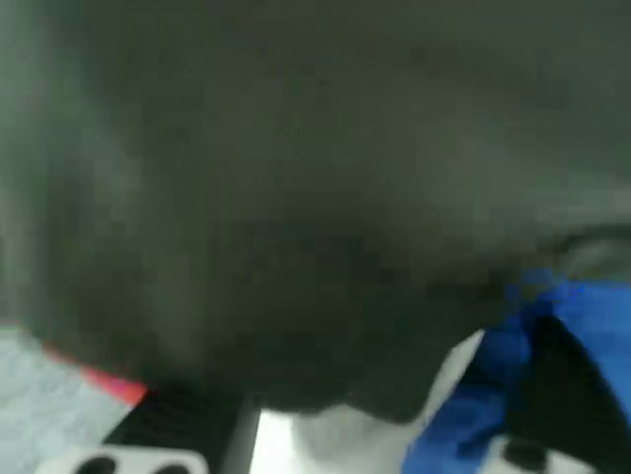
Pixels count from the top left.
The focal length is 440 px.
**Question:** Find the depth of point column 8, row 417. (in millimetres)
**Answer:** 185 millimeters

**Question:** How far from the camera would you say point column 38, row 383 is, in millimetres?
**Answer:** 179 millimeters

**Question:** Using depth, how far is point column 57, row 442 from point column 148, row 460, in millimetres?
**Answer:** 144 millimeters

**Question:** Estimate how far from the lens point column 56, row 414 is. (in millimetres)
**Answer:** 183 millimeters

